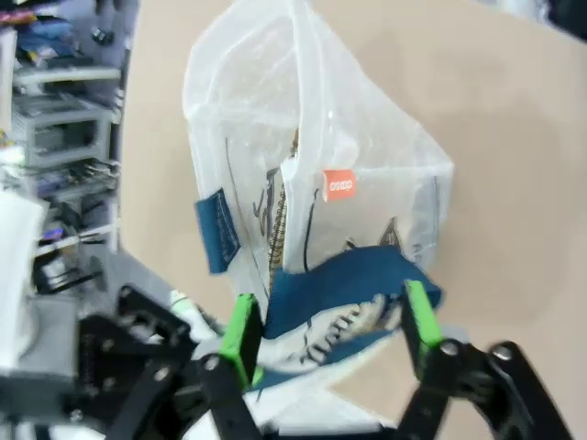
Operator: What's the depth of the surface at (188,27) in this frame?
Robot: 47.3 centimeters
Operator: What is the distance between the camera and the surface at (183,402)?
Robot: 9.0 centimeters
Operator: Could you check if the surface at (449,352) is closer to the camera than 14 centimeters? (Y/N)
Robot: Y
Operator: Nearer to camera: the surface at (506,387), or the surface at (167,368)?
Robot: the surface at (506,387)
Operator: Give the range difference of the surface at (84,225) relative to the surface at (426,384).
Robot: 131.4 centimeters
